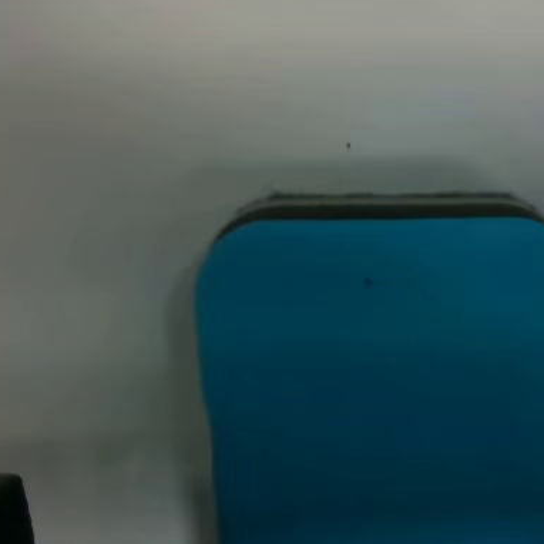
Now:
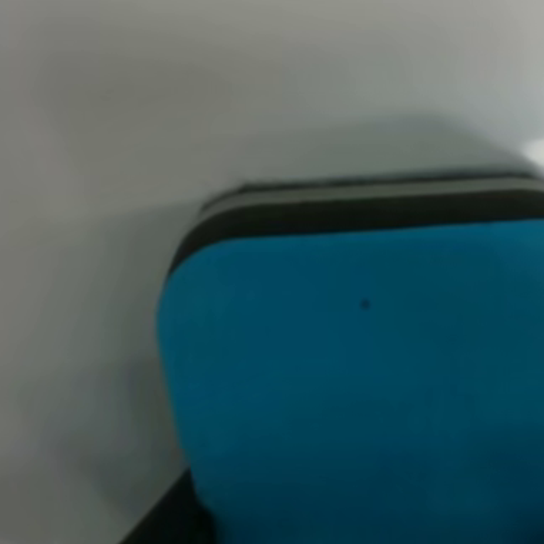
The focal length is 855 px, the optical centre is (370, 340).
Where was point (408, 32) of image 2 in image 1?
out of view
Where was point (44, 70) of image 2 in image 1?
out of view
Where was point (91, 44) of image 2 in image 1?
out of view
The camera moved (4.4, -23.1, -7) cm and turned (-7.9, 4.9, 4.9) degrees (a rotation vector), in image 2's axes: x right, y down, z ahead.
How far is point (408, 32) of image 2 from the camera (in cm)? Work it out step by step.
Match in image 1: out of view, so can't triangulate
Depth ~ 11.3 cm
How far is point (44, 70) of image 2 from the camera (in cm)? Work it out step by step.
Match in image 1: out of view, so can't triangulate
Depth ~ 11.2 cm
